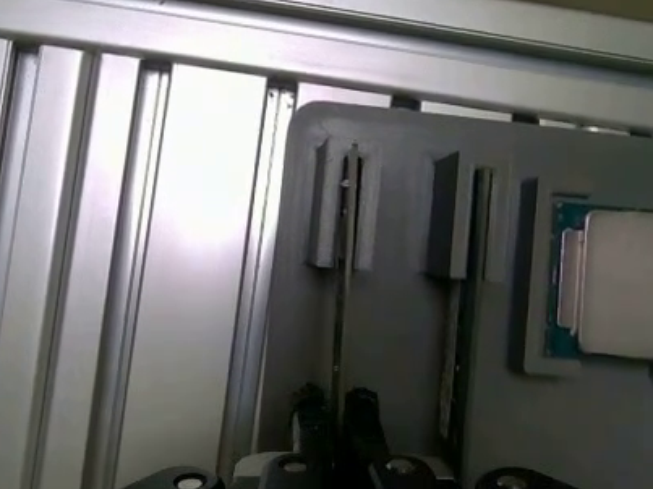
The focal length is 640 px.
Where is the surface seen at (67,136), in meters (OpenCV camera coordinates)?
(-0.079, -0.033, 0.187)

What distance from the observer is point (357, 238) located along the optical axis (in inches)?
6.67

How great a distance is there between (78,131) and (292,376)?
0.322ft

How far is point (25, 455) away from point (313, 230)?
0.109m

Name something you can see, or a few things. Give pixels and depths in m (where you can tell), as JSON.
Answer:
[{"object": "ram", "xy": [341, 289]}, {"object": "square processor chip", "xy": [639, 282], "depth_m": 0.190}, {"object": "table", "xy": [7, 313], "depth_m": 0.184}, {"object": "grey holder", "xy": [621, 476], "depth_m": 0.203}]

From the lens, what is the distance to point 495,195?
17.5 cm

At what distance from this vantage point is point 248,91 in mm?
195

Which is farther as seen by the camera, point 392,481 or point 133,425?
point 133,425

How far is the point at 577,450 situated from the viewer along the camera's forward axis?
0.659ft

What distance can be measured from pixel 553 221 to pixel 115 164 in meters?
0.131

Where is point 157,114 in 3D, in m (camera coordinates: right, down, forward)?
(-0.052, -0.041, 0.194)

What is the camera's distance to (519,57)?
212 millimetres

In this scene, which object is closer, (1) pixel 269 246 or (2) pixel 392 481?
(2) pixel 392 481

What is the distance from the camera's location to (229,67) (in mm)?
194

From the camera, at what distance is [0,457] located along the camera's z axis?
0.183 meters

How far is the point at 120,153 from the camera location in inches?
7.46

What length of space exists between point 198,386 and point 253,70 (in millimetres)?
98
